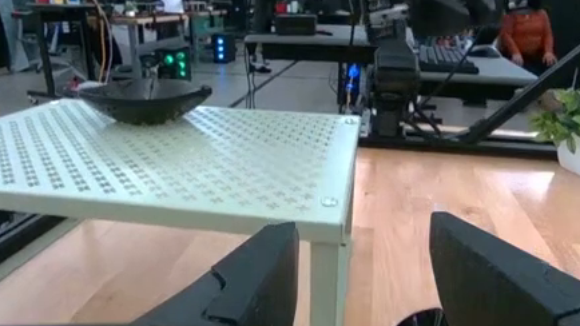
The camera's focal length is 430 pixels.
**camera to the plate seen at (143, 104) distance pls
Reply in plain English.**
Around 36.4 cm.

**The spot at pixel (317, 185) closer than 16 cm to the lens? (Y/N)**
N

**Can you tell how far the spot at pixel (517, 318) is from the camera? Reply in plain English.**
I'd estimate 6.5 cm.

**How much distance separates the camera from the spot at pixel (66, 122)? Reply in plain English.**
Depth: 38.9 cm.

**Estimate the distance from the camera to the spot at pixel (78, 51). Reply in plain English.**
Somewhere near 366.0 cm.

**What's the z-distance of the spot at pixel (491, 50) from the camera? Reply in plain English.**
The depth is 153.5 cm.

